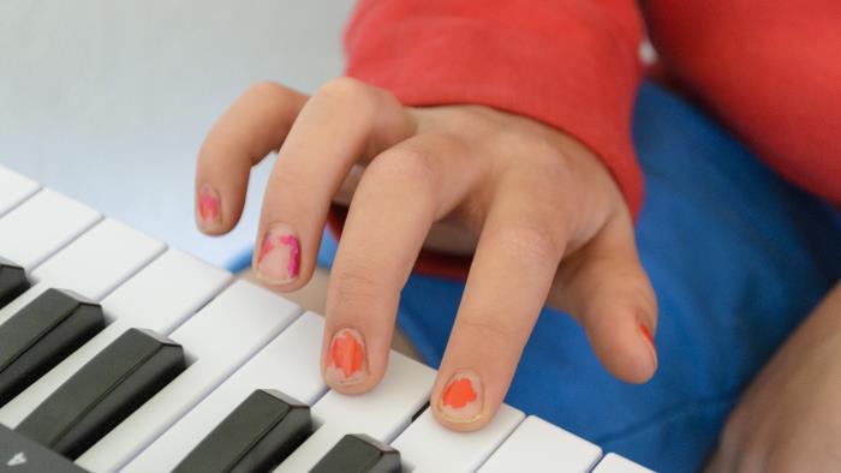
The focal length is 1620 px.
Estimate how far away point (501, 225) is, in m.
0.414
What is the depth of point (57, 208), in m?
0.424
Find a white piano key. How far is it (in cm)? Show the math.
Pixel: (100, 259)
Opposite edges: (36, 280), (160, 241)
Size in pixels = √((160 - 36)² + (280 - 241)²) = 130 px
Actual size ≈ 3.3 cm
Depth = focal length · actual size / size in pixels = 1620 · 3.3 / 130 = 41.1 cm
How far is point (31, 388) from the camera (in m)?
0.376
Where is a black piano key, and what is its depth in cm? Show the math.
Pixel: (105, 391)
Opposite edges: (36, 441), (174, 342)
Size in pixels = √((174 - 36)² + (441 - 342)²) = 170 px
Actual size ≈ 3.9 cm
Depth = focal length · actual size / size in pixels = 1620 · 3.9 / 170 = 37.2 cm
